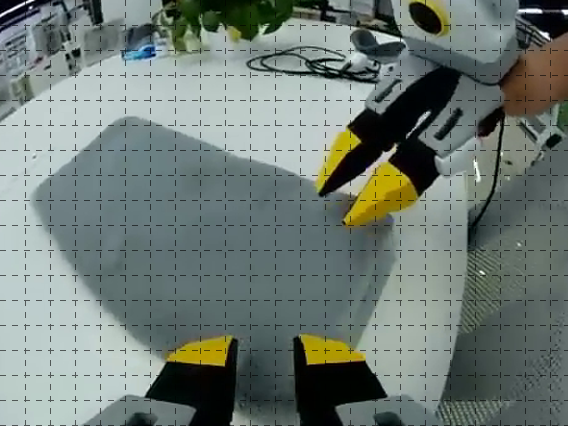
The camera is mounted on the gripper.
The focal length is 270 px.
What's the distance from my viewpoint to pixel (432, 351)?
roughly 15.2 centimetres
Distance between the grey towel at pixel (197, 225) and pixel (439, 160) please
roughly 18.9 centimetres
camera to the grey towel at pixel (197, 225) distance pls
roughly 21.8 centimetres
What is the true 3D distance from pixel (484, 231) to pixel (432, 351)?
roughly 14.1 centimetres
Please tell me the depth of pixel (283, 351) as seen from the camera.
roughly 15.1 centimetres
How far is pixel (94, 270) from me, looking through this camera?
roughly 17.8 centimetres
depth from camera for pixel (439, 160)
roughly 13.6 centimetres
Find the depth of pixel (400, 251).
roughly 21.1 centimetres
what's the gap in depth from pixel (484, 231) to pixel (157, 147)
roughly 8.4 centimetres
